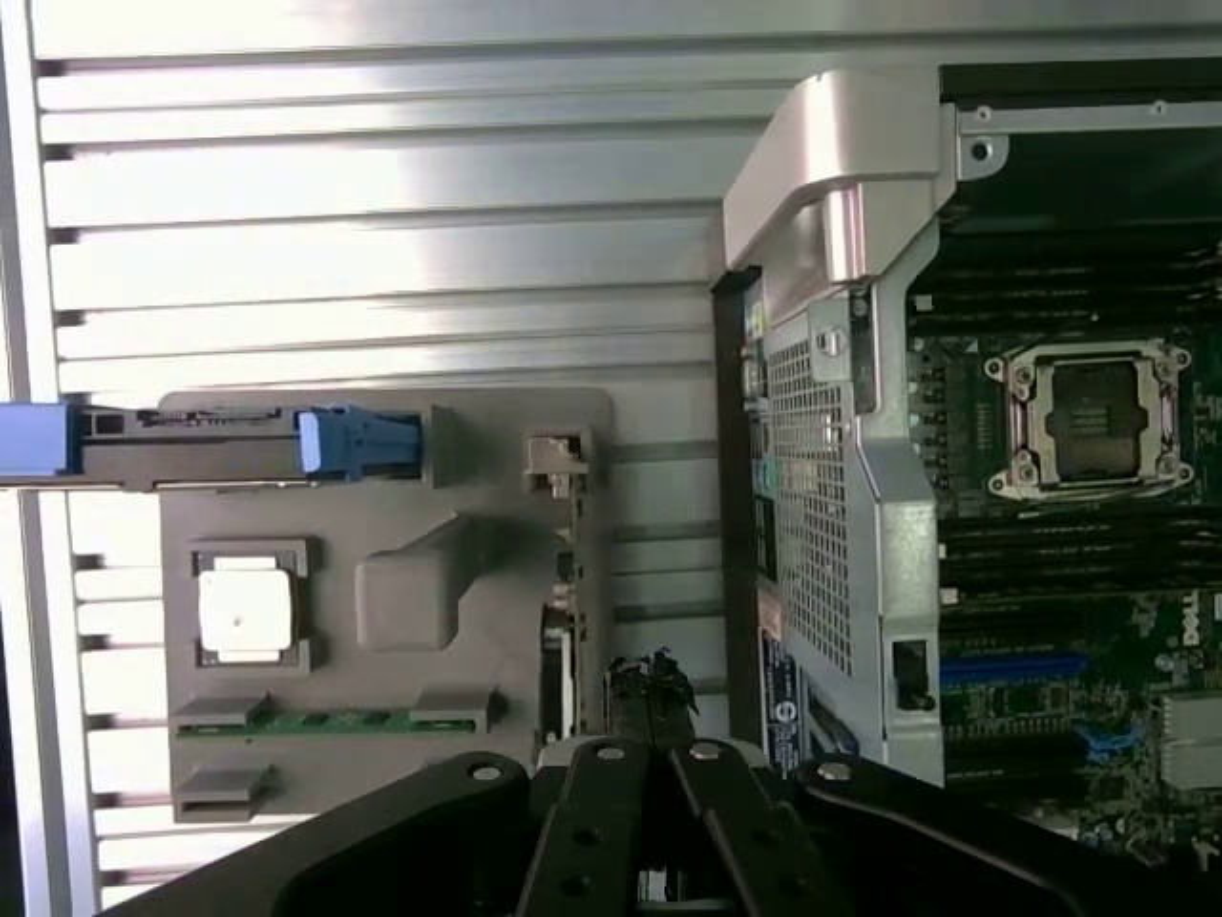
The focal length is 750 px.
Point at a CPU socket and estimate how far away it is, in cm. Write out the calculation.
Pixel: (1093, 409)
Endpoints: (1009, 423), (1176, 417)
Size in pixels = √((1176 - 1009)² + (423 - 417)²) = 167 px
Physical size ≈ 8.3 cm
Depth = focal length × physical size / size in pixels = 750 × 8.3 / 167 = 37.3 cm
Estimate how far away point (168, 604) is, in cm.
36.2
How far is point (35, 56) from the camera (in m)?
0.36
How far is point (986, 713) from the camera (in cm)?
36.5
